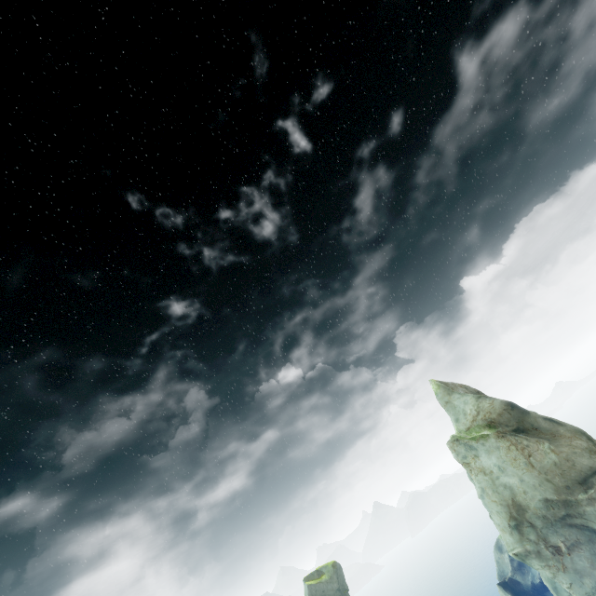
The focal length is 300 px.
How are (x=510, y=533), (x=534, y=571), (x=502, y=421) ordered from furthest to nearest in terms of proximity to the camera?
(x=534, y=571) > (x=502, y=421) > (x=510, y=533)

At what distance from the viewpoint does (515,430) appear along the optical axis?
31.9 metres

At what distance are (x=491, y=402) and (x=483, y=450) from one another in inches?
207

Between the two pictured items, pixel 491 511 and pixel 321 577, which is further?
pixel 321 577

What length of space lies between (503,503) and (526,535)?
2.76 metres

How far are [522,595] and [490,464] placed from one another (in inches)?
904

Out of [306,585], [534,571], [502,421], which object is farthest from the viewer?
[306,585]

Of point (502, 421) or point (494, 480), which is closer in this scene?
point (494, 480)

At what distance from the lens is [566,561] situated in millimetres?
25656

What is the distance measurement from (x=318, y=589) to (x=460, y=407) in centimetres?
3934

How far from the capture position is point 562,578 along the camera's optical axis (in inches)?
992

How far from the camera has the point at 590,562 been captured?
2480cm

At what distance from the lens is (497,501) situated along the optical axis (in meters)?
29.4

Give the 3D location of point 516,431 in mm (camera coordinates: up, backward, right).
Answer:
(-14301, -31891, 23370)

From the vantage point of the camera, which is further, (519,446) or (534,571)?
(534,571)

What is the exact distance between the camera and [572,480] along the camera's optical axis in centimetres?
2709

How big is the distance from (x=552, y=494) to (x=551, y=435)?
5683mm

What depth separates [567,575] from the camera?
82.6 ft

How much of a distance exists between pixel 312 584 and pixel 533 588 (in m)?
31.2

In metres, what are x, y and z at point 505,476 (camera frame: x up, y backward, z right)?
(-17.89, -29.89, 20.78)

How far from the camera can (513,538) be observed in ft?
92.3

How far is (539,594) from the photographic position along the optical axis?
3728cm

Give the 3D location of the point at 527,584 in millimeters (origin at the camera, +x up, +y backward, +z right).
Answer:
(-36576, -38062, 29320)
